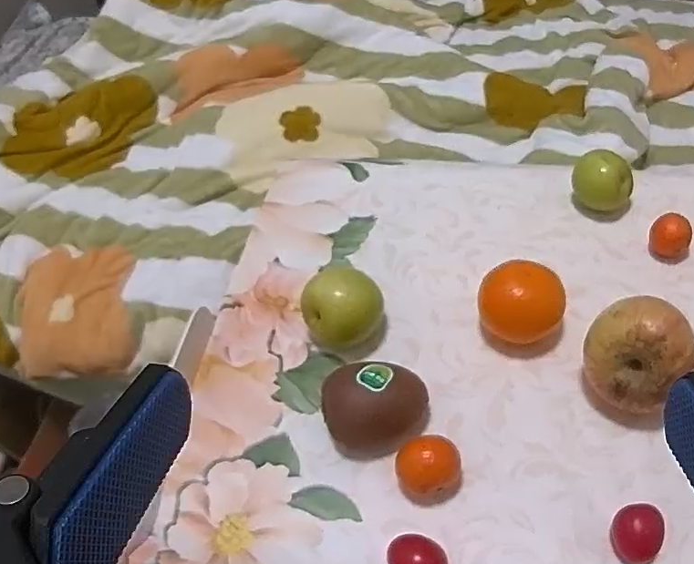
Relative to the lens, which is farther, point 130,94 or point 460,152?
point 130,94

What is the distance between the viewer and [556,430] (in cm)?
32.5

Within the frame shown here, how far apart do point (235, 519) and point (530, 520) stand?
0.567ft

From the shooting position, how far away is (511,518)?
0.294 meters

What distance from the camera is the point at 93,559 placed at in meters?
0.076

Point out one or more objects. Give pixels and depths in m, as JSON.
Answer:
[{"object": "large yellowish apple", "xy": [639, 355], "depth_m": 0.290}, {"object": "kiwi", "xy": [376, 406], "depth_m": 0.317}, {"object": "striped flower quilt", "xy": [269, 108], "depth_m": 0.874}]

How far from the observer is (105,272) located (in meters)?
0.748

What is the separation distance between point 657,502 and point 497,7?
1135 mm

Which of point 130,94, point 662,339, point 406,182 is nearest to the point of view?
point 662,339

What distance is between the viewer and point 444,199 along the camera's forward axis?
478mm

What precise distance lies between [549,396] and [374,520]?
0.136 metres

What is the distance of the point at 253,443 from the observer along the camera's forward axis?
350 mm

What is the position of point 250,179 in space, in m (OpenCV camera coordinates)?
(-0.148, -0.153, 0.833)

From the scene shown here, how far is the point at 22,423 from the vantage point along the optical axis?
3.328 feet

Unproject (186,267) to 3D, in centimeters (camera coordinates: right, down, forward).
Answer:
(-21.2, -1.6, 72.2)

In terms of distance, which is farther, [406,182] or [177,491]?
[406,182]

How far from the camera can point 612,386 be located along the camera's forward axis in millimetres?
303

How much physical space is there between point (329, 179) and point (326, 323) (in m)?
0.192
